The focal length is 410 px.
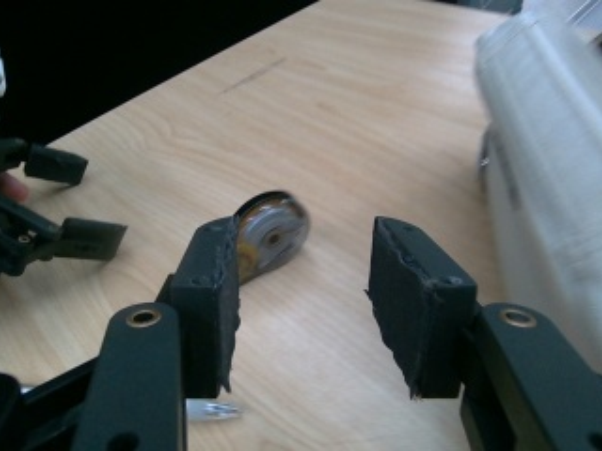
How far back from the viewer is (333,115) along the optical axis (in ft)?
1.13

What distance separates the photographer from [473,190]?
0.27 metres

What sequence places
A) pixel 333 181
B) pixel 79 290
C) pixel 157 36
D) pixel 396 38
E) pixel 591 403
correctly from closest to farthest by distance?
1. pixel 591 403
2. pixel 79 290
3. pixel 333 181
4. pixel 396 38
5. pixel 157 36

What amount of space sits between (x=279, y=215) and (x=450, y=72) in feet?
0.83

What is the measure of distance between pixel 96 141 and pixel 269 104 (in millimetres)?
158

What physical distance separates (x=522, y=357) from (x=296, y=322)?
16.2 centimetres

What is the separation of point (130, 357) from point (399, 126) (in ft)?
0.99

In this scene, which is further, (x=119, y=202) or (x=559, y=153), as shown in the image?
(x=119, y=202)

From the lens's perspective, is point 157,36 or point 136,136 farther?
point 157,36

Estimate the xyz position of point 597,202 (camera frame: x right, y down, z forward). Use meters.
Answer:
(0.083, -0.007, 0.121)

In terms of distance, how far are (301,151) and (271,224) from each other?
0.371ft

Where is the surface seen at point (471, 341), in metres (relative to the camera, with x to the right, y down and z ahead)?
(0.030, 0.020, 0.074)

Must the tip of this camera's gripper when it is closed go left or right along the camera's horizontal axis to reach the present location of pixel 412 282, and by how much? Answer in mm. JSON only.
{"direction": "right", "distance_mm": 21}

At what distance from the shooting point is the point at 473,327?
7.6 centimetres

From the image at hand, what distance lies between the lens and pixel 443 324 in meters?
0.08

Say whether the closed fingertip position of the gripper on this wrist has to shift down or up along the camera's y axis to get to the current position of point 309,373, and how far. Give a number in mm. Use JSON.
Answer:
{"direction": "down", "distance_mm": 65}

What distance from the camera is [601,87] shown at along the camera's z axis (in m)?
0.14

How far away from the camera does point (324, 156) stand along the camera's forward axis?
0.31 metres

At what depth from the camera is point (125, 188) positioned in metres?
0.30

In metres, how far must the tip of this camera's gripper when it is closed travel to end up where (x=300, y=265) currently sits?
0.13

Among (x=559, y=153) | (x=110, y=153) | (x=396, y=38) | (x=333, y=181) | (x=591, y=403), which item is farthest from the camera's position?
(x=396, y=38)

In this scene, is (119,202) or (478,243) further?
(119,202)

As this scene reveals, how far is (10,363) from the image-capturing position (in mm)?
210

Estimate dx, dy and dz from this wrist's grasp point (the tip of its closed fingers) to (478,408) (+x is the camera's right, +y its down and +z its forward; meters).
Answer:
(0.029, 0.025, -0.042)

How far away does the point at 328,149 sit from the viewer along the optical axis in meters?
0.31

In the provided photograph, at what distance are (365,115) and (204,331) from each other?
0.30m

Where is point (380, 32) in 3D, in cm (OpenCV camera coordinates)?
(8.6, -20.9, 44.9)
